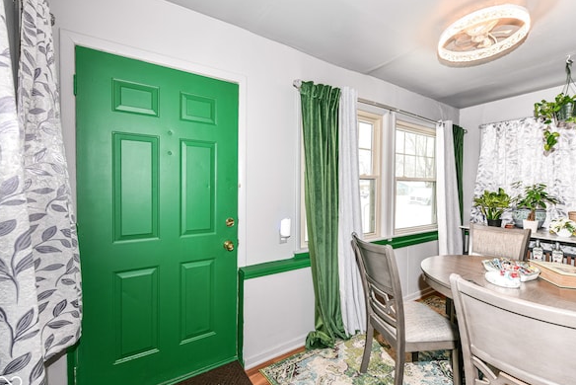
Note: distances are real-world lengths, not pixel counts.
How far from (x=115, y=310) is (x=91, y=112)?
3.79 feet

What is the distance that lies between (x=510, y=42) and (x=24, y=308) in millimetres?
2574

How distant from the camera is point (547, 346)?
2.45 ft

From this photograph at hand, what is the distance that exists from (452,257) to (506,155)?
6.92 feet

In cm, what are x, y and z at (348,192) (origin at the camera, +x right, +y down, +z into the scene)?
(56, 0, 242)

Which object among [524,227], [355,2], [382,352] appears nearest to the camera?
[355,2]

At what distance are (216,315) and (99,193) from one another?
1.10m

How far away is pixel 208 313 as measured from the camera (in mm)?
1889

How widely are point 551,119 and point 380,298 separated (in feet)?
9.24

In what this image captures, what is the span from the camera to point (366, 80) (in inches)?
107

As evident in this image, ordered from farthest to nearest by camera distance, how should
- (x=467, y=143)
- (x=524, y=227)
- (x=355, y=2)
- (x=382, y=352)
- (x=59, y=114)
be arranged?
(x=467, y=143)
(x=524, y=227)
(x=382, y=352)
(x=355, y=2)
(x=59, y=114)

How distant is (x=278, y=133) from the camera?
2.16 meters

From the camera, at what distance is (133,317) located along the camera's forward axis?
165 centimetres

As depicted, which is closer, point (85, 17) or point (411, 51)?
point (85, 17)

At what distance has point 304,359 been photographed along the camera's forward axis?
205 cm

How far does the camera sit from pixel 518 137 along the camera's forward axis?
3.15 meters

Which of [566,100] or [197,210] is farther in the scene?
[566,100]

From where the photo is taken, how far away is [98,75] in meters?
1.53

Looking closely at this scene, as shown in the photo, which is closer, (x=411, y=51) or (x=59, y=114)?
(x=59, y=114)

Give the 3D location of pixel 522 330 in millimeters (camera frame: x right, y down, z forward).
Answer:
(719, 422, 786)

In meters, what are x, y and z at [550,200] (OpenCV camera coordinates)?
(2.96, 0.09, 2.88)

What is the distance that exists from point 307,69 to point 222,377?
2.47 meters

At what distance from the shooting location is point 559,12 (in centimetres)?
165
